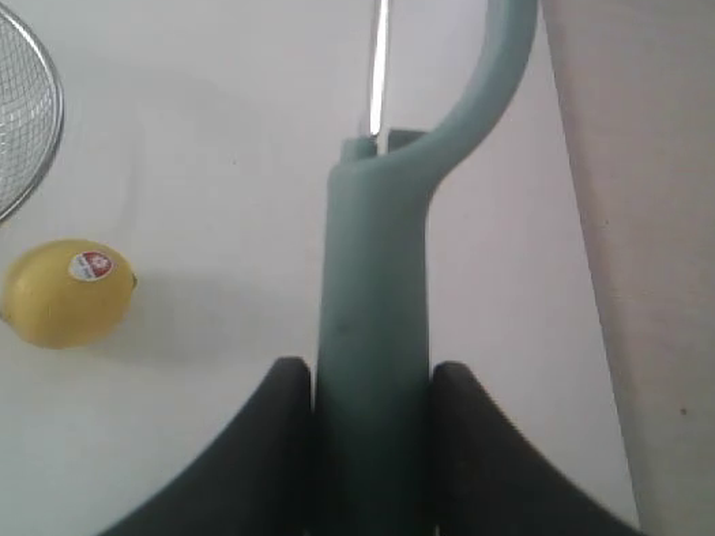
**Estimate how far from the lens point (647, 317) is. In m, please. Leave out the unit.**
0.543

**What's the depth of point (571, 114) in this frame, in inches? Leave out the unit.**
24.2

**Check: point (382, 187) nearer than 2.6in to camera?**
No.

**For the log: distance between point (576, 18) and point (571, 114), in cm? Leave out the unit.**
13.3

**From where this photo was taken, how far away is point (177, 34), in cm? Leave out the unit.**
50.8

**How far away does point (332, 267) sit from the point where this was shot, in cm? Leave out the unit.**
10.8

